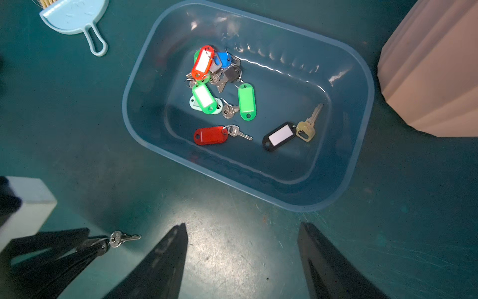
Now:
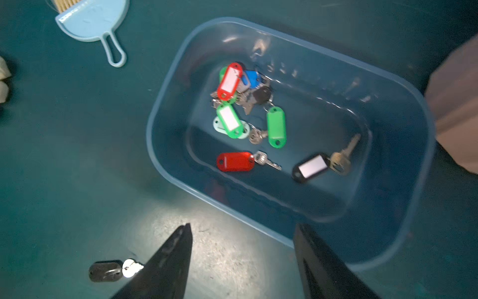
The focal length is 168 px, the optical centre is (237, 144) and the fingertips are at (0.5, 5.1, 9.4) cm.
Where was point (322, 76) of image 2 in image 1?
[286, 52]
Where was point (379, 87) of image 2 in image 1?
[331, 57]
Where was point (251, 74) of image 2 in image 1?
[222, 55]
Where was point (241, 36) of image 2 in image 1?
[209, 18]
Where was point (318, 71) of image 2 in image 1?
[282, 48]
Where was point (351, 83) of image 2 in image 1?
[311, 57]
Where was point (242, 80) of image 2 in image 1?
[214, 61]
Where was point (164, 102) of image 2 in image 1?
[138, 79]
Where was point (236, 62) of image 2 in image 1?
[208, 45]
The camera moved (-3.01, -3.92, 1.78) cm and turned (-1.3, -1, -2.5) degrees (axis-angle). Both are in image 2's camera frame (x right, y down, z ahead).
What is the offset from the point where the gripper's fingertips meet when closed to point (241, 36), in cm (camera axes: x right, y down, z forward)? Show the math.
Match in image 1: (209, 18)
Lens distortion: small, but non-square pixels can throw off triangulation
Depth by eye: about 18.4 cm
Right of the camera: about 0.4 cm
Down from the camera: about -11.1 cm
Offset = (right, down, depth) - fingertips = (0.4, -11.1, 18.4) - (0.5, 5.1, 9.4) = (-0.1, -16.2, 9.0) cm
Would closing now pinch that exact spot? no
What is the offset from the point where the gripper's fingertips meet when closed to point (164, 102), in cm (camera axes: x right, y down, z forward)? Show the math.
Match in image 1: (138, 79)
Lens distortion: small
With the camera's turn undone = (138, 79) rotated by (1.3, 1, 2.5) degrees = (144, 71)
Disparity in y = 71 - 102 = -31 px
Pixels from centre = 71 - 144 = -73 px
Depth = (focal length * move down - pixels from centre * move ahead) / disparity = (168 * (-3.92) - (-73) * 1.78) / (-31) = (-658.56 - (-129.94)) / (-31) = -528.62 / (-31) = 17.1 cm
Right of the camera: about -7.5 cm
Down from the camera: about -4.0 cm
Offset = (right, down, depth) - fingertips = (-7.5, -4.0, 17.1) - (0.5, 5.1, 9.4) = (-8.0, -9.1, 7.7) cm
Would closing now pinch that exact spot? no
